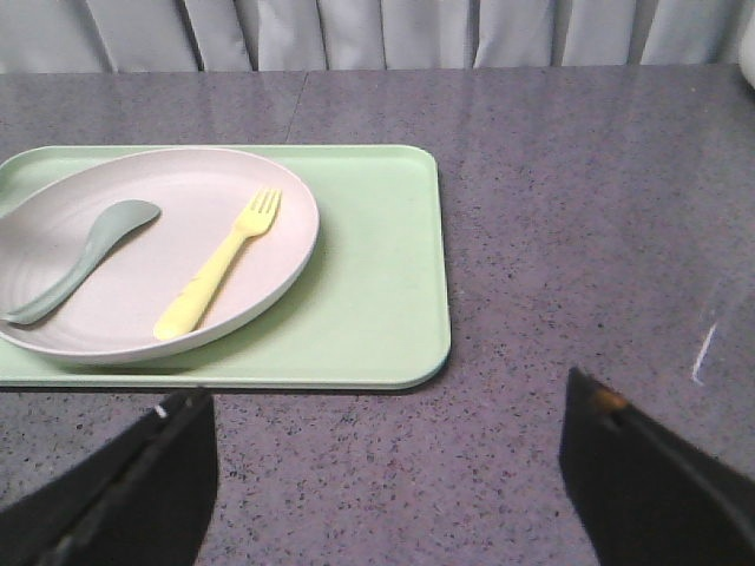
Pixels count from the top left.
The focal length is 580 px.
Prompt: Does the TCP fall short of the green tray at pixel (360, 323) after 4.4 inches along its heading?
Response: yes

Prompt: Give me the fingertip distance to the fork at pixel (182, 315). Measure in inches.
Response: 11.1 inches

Prompt: how far is the grey-green spoon at pixel (124, 217) off the gripper centerline, left or right in inches?
Response: left by 7.4 inches

Prompt: So is the green tray at pixel (360, 323) left of the fingers, or right of them?
Response: left

Prompt: By how much, and which way, is the plate at pixel (201, 185) off to the side of the gripper in inches?
Response: left by 5.8 inches

Prompt: What's the distance from my viewpoint to the plate at pixel (201, 185) in inches?
Response: 18.8 inches

